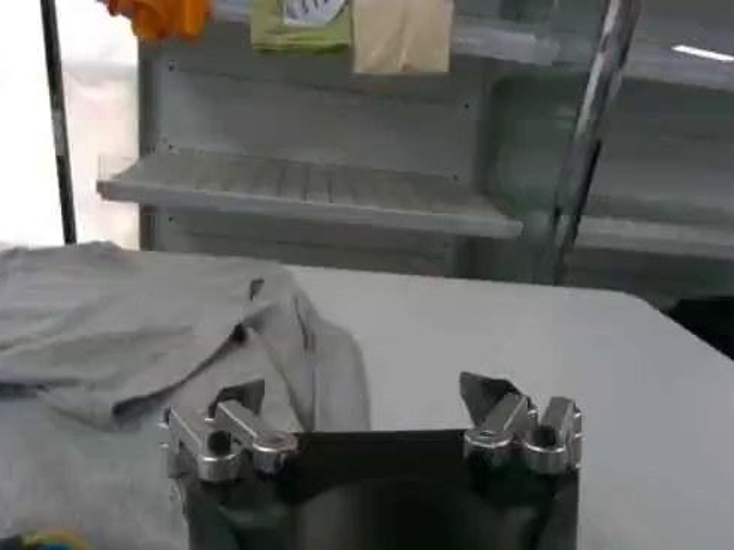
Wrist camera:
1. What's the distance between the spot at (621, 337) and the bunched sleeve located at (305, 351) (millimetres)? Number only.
299
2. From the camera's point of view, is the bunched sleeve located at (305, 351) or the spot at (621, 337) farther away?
spot at (621, 337)
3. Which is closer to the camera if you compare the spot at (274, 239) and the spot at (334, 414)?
spot at (334, 414)
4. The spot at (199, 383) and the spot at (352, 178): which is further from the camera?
spot at (352, 178)
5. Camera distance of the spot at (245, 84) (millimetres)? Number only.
1296
